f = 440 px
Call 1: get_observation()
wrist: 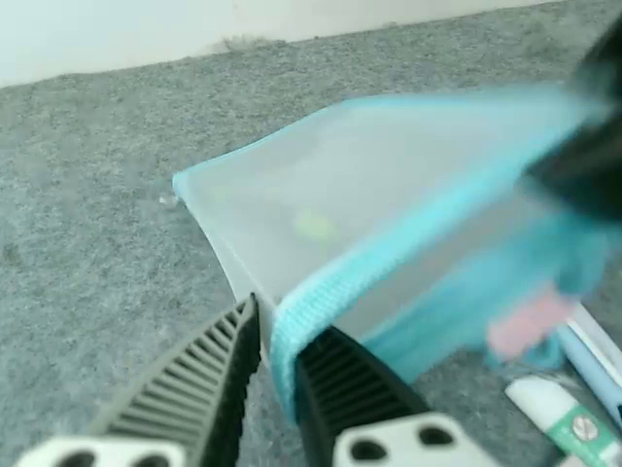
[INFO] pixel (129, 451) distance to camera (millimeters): 69
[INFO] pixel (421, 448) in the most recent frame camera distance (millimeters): 70
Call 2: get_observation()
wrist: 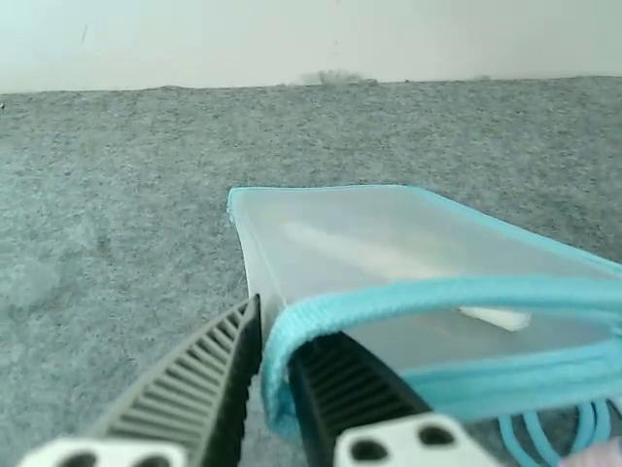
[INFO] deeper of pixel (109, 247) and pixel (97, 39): pixel (97, 39)
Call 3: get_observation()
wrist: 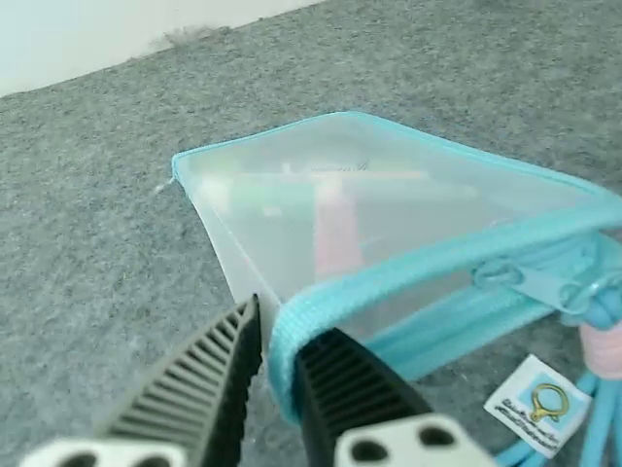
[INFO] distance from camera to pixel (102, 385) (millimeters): 197
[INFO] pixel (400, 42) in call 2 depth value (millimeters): 392
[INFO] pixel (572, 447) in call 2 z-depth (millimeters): 178
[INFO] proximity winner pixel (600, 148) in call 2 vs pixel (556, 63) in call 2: pixel (600, 148) in call 2
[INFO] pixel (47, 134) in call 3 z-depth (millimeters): 307
